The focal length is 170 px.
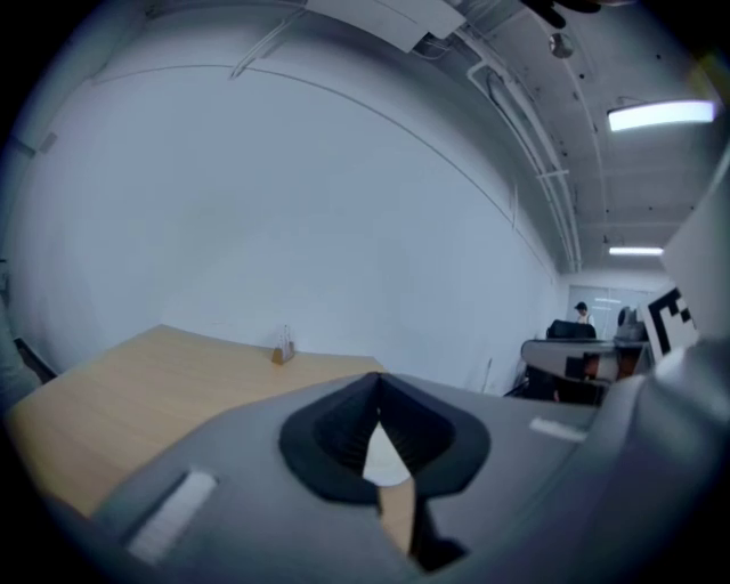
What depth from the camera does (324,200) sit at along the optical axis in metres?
0.711

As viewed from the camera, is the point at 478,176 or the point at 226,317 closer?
the point at 226,317

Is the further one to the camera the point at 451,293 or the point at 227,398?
the point at 451,293

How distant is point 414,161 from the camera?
90.4cm

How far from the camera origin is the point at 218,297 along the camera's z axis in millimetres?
558

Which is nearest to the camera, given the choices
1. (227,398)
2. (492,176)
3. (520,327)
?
(227,398)

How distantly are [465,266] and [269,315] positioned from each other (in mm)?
1271

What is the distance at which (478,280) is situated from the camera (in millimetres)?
1253

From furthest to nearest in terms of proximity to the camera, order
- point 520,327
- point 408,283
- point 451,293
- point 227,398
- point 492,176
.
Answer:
point 520,327
point 492,176
point 451,293
point 408,283
point 227,398

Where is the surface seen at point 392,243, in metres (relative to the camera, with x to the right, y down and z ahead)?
(0.130, -0.255, 0.880)

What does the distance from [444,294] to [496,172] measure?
5.187ft

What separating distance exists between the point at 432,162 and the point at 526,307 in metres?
2.263

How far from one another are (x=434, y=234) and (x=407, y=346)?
0.703 meters

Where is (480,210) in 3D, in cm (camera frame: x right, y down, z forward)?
(94.9, -68.9, 122.2)

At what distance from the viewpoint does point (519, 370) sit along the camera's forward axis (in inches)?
82.16

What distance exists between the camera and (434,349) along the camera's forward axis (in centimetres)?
108.9

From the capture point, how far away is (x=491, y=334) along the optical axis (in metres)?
1.446

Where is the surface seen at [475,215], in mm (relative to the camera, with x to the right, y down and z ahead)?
(857, -619, 1185)

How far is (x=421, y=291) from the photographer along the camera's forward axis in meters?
0.990

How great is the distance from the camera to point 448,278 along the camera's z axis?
108.9 centimetres

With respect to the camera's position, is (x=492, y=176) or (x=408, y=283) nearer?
(x=408, y=283)

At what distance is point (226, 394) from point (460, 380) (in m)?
1.598

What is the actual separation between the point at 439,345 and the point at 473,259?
0.708 meters
